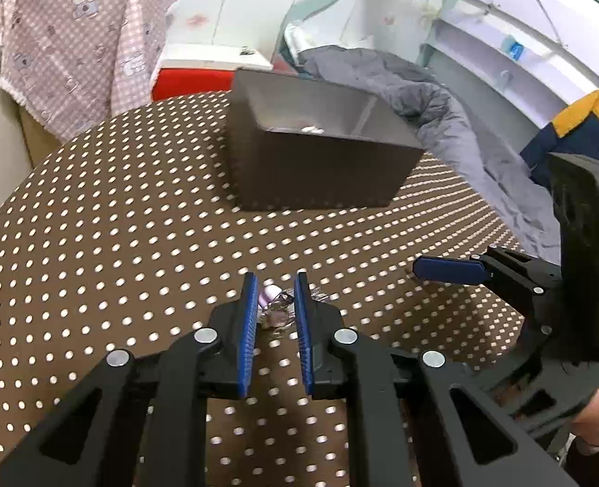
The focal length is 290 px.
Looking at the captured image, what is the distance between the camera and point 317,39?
55.35 inches

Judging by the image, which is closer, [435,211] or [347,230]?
[347,230]

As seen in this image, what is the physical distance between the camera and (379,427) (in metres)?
0.051

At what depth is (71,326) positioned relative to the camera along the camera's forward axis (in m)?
0.107

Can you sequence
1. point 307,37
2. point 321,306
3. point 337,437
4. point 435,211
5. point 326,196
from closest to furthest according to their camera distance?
point 321,306 < point 337,437 < point 326,196 < point 435,211 < point 307,37

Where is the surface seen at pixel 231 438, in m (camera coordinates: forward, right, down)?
(0.108, -0.029, 0.091)

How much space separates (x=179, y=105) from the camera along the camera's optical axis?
0.249 metres

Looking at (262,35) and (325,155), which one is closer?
(325,155)

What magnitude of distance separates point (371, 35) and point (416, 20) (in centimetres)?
42.0

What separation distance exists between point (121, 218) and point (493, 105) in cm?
198.8

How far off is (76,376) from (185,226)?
11.2 centimetres

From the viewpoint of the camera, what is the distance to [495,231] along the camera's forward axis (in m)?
0.309

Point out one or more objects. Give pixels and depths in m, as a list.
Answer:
- dotted tablecloth [96, 248]: 0.138 m
- dark box [321, 155]: 0.173 m

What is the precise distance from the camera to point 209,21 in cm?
113.6

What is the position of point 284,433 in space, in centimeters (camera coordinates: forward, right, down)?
(11.7, -0.5, 9.3)

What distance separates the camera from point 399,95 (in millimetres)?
1063

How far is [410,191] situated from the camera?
285 millimetres

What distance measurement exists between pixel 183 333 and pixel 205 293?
1.04 inches
